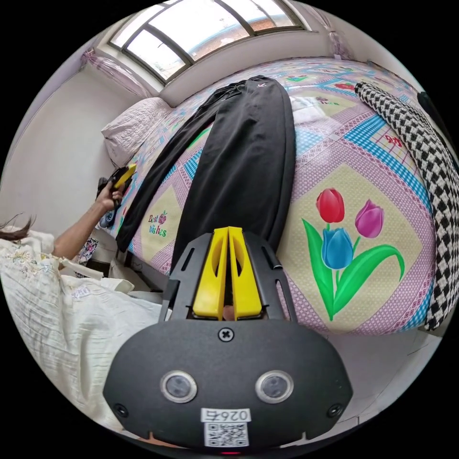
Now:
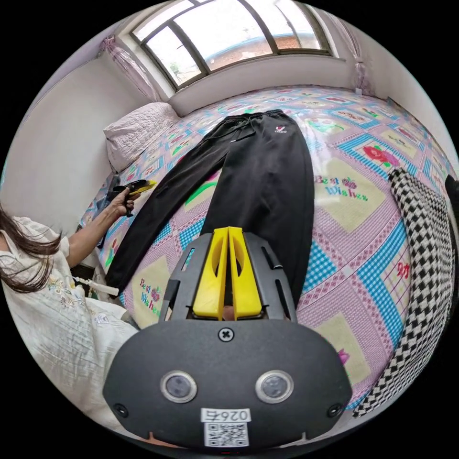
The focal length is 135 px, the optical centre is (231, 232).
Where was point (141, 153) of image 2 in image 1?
[141, 145]
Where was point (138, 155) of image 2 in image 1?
[139, 147]
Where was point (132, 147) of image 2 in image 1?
[132, 141]
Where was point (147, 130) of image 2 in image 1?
[144, 123]
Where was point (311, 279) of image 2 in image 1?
[303, 148]
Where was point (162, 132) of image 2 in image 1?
[158, 123]
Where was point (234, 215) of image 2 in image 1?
[229, 134]
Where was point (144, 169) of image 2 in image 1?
[146, 152]
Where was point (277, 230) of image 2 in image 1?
[265, 129]
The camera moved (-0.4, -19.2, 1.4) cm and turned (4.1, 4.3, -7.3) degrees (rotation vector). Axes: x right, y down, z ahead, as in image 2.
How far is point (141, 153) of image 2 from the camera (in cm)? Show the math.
Same point in image 1: (141, 145)
Lens distortion: too large to triangulate
Estimated depth ~ 120.6 cm
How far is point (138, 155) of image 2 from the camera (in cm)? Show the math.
Same point in image 1: (139, 147)
Lens distortion: too large to triangulate
Estimated depth ~ 119.6 cm
